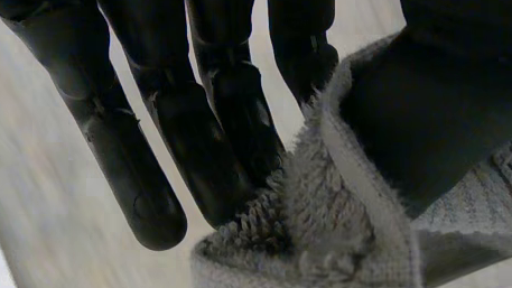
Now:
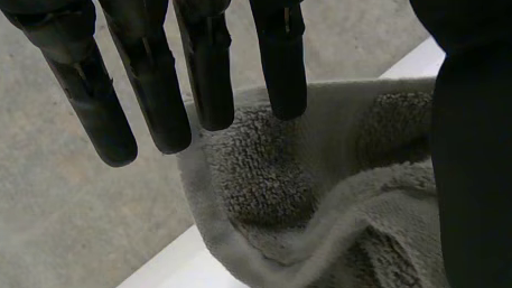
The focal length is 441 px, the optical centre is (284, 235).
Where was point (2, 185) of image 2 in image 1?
[175, 282]
